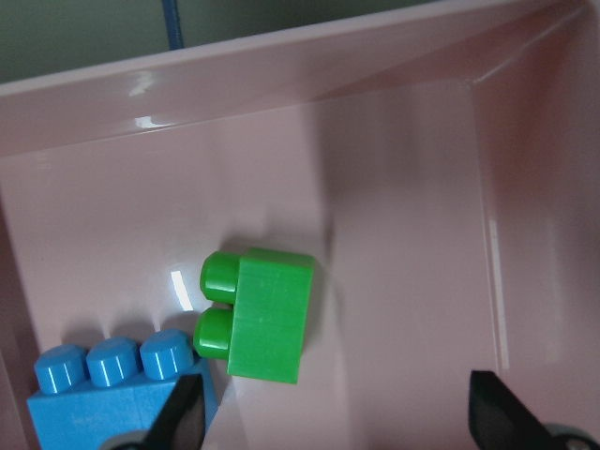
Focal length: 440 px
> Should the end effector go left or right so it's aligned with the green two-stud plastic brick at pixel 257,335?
Left.
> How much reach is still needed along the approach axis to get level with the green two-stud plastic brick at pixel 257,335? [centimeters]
Around 5.9 centimeters to go.
